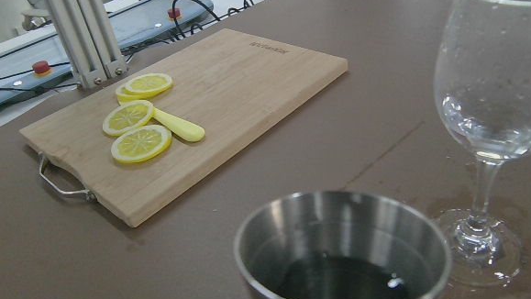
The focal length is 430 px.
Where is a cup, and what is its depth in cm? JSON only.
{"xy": [341, 268], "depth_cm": 21.3}
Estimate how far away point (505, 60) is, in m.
0.202
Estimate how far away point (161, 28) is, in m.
0.968
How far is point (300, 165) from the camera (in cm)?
41.6
